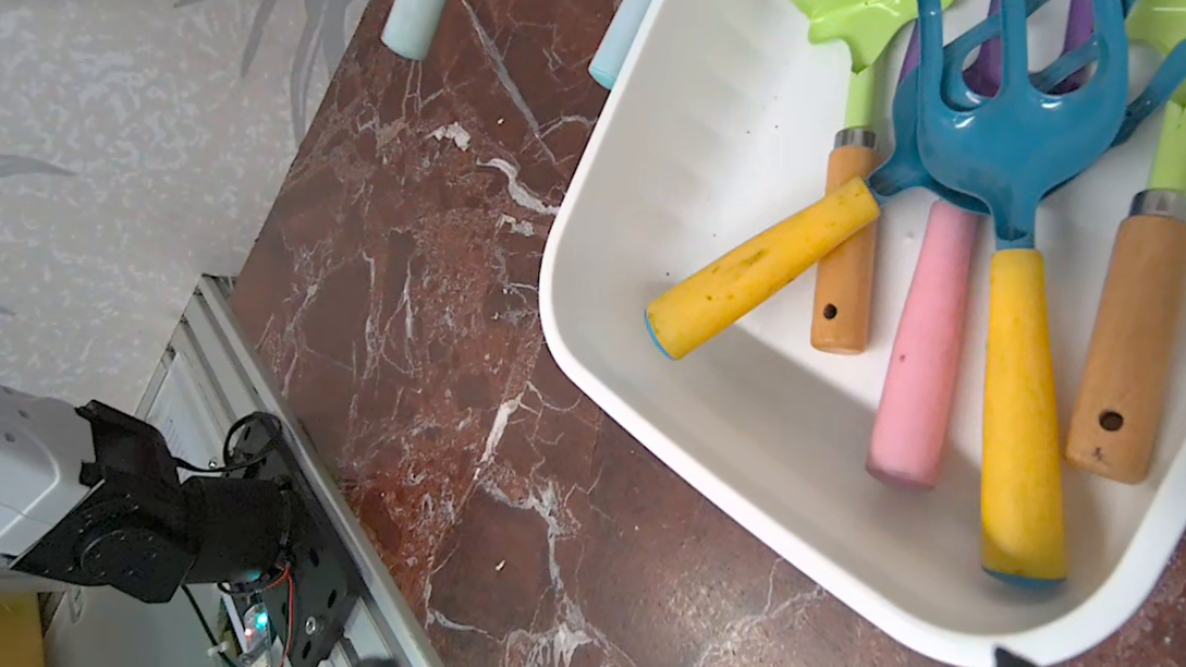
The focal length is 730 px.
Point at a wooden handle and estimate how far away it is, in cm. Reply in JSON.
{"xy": [1120, 403], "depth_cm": 22.8}
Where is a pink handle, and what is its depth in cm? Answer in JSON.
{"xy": [909, 435], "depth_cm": 26.2}
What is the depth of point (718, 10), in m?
0.343
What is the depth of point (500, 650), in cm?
38.2
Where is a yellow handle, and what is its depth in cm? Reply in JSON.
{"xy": [706, 303], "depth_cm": 29.1}
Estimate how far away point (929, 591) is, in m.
0.226
